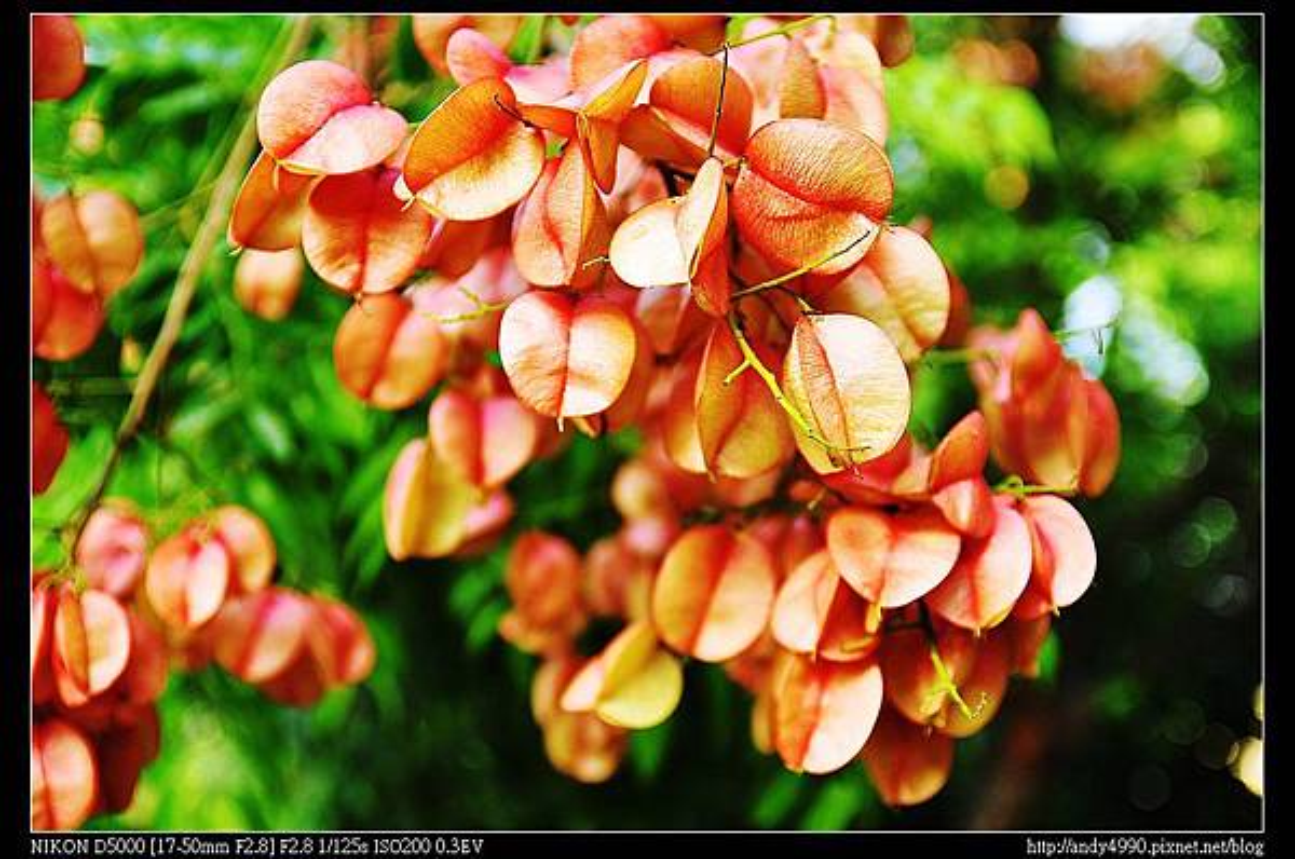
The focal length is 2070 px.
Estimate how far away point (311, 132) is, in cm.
57.7
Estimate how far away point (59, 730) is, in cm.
62.5
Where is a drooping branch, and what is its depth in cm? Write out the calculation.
Pixel: (188, 275)
Opposite edges: (72, 542), (305, 16)
Size in pixels = sqrt((305 - 72)^2 + (542 - 16)^2) = 575 px
Physical size ≈ 20.0 cm
Depth = focal length * physical size / size in pixels = 2070 * 20.0 / 575 = 72.0 cm
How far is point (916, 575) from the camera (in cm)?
56.8
